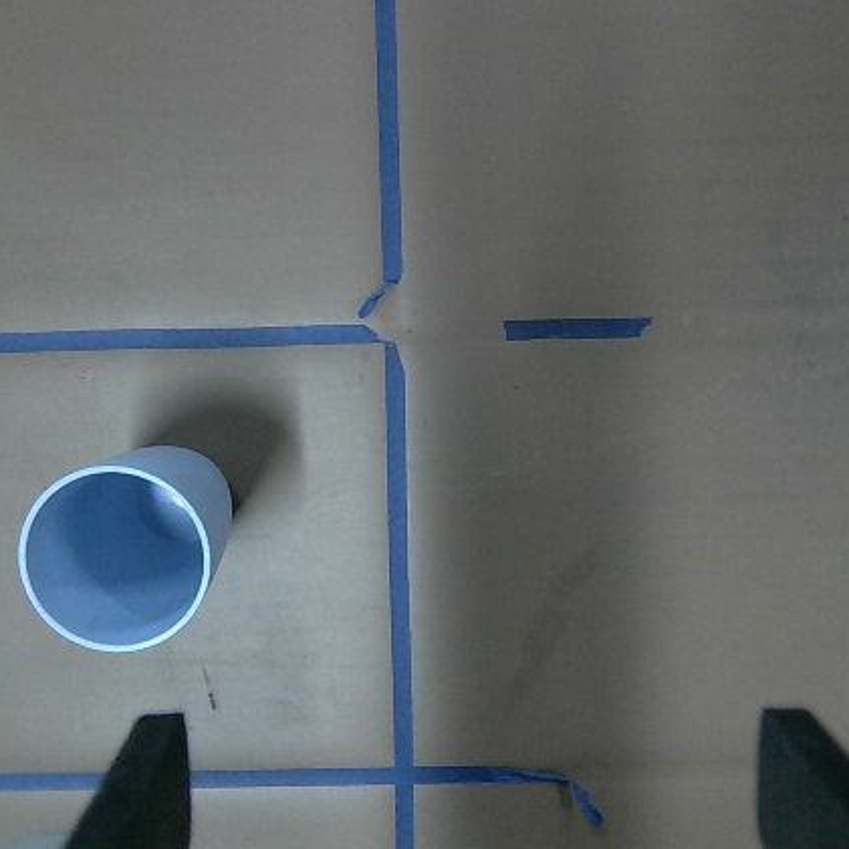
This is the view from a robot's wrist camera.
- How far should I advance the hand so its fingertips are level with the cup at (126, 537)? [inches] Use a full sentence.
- The axial distance from the jaws to the cup at (126, 537) is 12.1 in.
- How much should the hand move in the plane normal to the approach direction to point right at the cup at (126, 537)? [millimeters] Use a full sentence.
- In the end effector's frame, pointing the fingers straight at the cup at (126, 537) calls for a shift of 154 mm to the left and 52 mm down.
